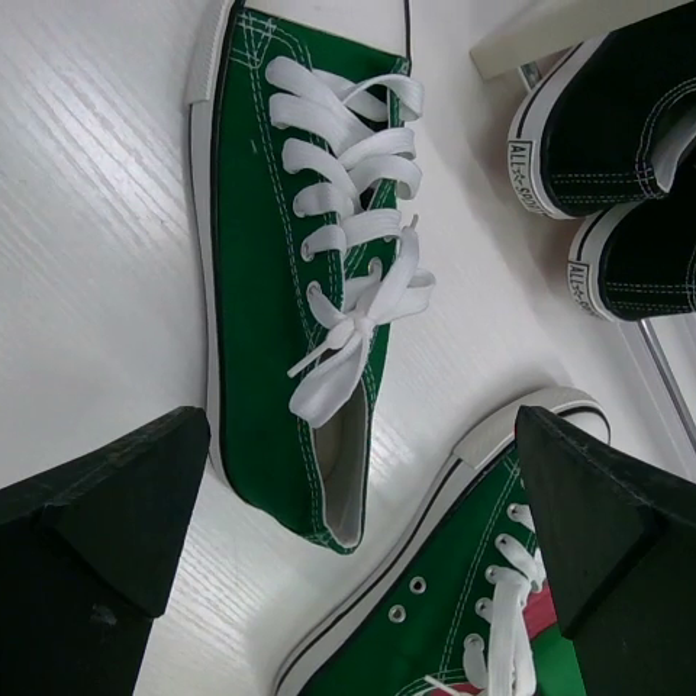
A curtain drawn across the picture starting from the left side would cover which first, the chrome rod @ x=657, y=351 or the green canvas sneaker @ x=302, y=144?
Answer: The green canvas sneaker.
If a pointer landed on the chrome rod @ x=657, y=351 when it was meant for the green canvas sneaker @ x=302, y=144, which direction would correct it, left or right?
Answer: Left.
